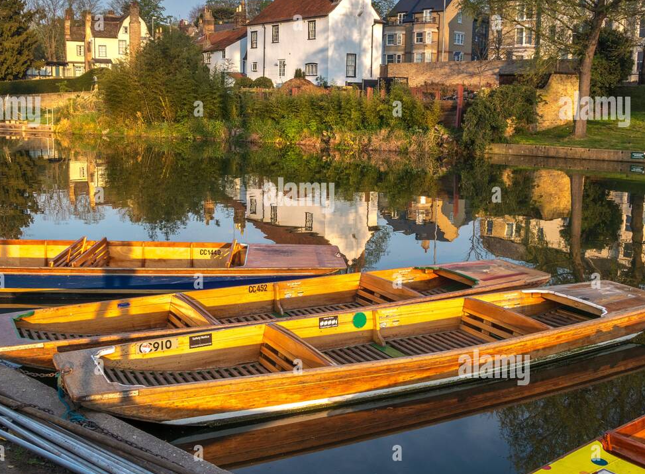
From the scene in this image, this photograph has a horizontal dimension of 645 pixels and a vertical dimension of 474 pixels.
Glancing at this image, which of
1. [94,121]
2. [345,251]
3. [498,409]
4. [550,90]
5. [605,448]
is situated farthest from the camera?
[94,121]

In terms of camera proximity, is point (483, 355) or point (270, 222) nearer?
point (483, 355)

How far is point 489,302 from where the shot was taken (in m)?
9.56

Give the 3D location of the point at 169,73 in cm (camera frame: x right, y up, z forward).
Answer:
(-914, 974, 4167)

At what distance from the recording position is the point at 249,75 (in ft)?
182

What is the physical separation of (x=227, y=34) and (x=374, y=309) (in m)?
59.0

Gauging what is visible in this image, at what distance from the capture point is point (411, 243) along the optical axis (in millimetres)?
15925

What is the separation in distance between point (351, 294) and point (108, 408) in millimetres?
5010

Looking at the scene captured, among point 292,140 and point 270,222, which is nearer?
point 270,222

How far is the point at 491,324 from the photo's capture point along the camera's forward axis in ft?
30.2

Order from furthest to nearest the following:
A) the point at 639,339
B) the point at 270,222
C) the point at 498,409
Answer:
the point at 270,222
the point at 639,339
the point at 498,409

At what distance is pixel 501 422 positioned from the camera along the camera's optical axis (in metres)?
7.46

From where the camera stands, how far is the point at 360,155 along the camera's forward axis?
36809 mm

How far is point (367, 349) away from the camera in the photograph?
334 inches

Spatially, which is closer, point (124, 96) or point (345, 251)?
point (345, 251)

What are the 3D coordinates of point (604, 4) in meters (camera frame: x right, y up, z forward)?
(12.60, 10.37, 31.81)

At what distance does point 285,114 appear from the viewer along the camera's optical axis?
132 ft

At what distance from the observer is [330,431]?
276 inches

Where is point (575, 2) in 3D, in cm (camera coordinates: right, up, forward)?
(1127, 1046, 3176)

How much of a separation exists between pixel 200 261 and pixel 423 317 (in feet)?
15.7

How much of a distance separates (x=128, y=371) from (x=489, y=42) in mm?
61602

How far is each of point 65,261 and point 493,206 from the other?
13501 mm

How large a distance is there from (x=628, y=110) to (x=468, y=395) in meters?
33.7
